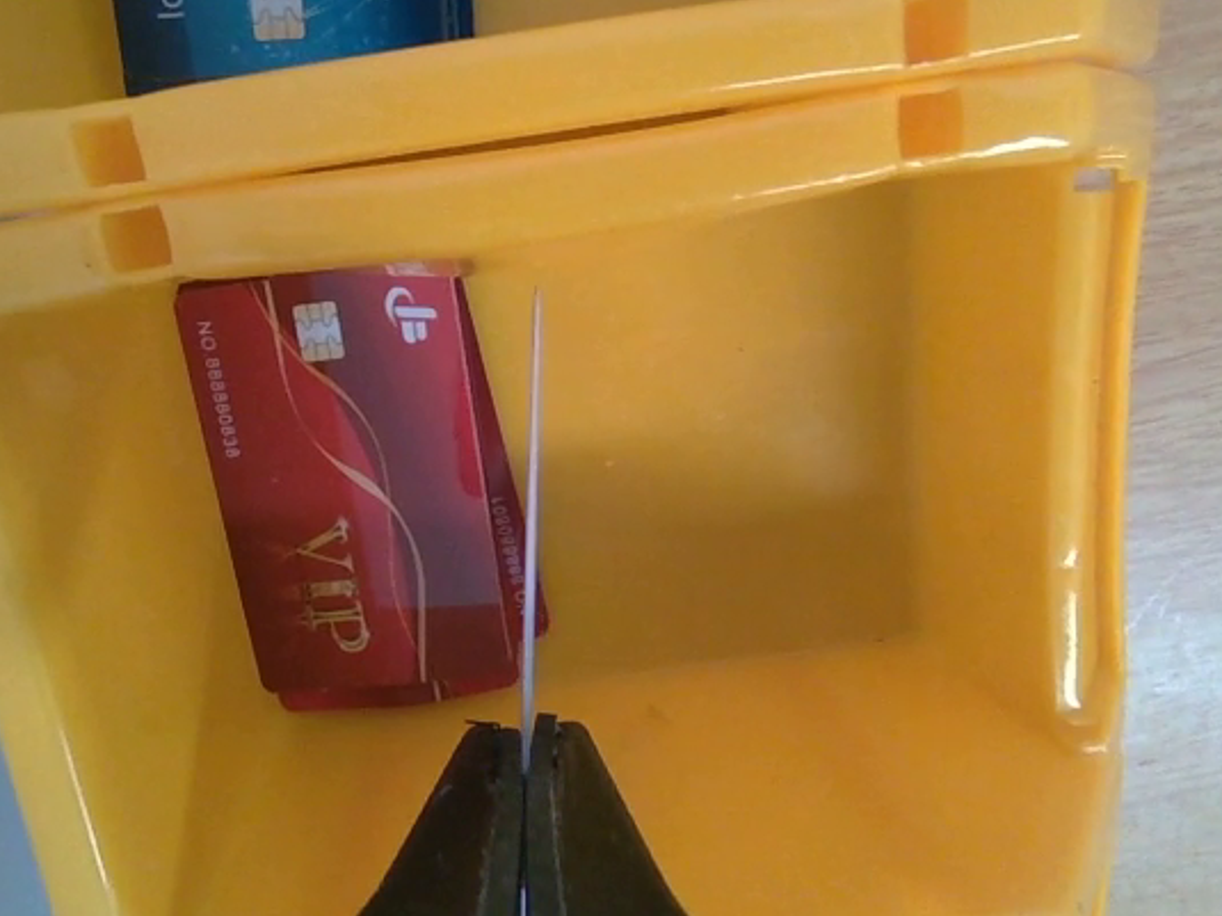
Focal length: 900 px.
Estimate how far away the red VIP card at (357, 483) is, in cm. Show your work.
True size ≈ 5.8 cm
Opposite edges: (222, 514), (502, 451)
Apparent size = √((502 - 222)² + (514 - 451)²) = 287 px
Distance from the camera = focal length · true size / apparent size = 900 · 5.8 / 287 = 18.2 cm
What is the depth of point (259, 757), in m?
0.182
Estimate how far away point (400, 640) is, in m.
0.189
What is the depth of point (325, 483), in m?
0.179
